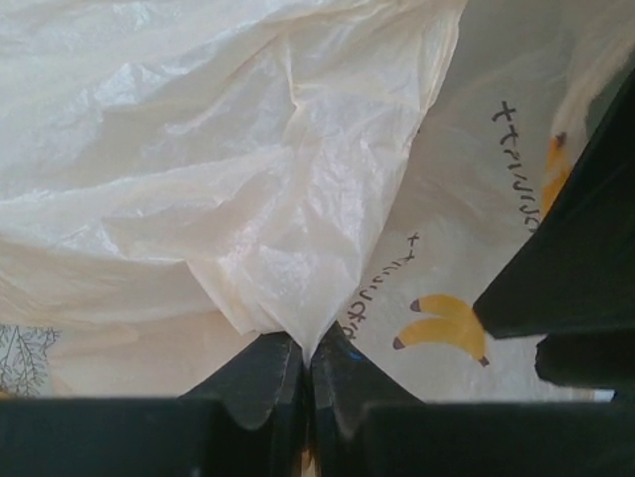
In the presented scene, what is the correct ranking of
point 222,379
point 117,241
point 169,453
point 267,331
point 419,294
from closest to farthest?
point 169,453, point 222,379, point 267,331, point 117,241, point 419,294

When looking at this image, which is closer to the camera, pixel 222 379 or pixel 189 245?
pixel 222 379

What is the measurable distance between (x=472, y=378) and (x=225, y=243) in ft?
0.46

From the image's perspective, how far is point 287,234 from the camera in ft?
0.43

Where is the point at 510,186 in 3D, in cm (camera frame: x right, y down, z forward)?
(8.3, -2.2, 22.3)

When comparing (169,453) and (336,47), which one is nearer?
(169,453)

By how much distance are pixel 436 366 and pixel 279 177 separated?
0.415ft

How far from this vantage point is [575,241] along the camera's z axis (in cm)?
12.4

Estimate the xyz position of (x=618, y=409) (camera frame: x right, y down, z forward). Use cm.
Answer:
(2.0, 1.1, 3.4)

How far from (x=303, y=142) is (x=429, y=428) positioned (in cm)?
11.8

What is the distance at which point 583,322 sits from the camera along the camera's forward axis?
0.11 metres

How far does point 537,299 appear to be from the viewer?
124 mm

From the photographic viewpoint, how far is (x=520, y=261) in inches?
5.35

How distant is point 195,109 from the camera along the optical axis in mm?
151

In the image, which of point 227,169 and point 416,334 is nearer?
point 227,169

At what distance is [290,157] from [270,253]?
29mm

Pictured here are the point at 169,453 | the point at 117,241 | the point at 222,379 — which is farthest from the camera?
the point at 117,241

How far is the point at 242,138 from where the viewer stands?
0.491ft

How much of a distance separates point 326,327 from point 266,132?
64mm

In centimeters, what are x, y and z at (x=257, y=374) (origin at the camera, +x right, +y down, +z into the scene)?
(-1.0, 2.3, 8.9)

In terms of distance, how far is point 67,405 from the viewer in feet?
0.11

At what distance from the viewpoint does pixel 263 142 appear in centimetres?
14.8
